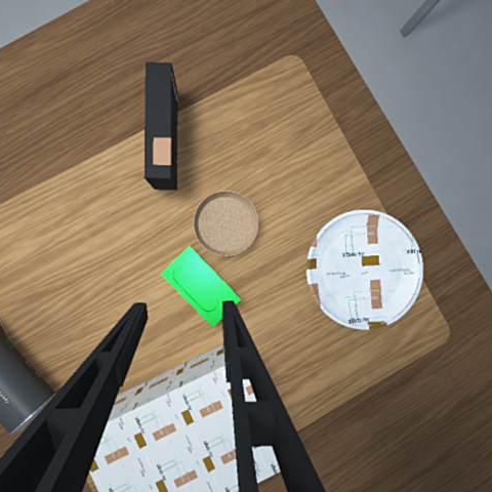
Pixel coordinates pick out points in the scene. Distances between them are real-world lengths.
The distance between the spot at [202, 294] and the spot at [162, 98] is 0.233 m.
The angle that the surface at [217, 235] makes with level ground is 0 degrees.
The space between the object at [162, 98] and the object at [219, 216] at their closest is 0.036 m.
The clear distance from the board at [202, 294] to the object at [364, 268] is 0.089 m.
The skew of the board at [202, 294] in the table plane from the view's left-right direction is 46 degrees.
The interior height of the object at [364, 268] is 0.008 m.
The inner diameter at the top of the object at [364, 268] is 0.147 m.
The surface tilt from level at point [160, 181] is 88 degrees.
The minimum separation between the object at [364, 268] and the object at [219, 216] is 0.072 m.
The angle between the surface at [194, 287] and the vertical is 90 degrees.
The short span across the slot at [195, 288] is 0.023 m.
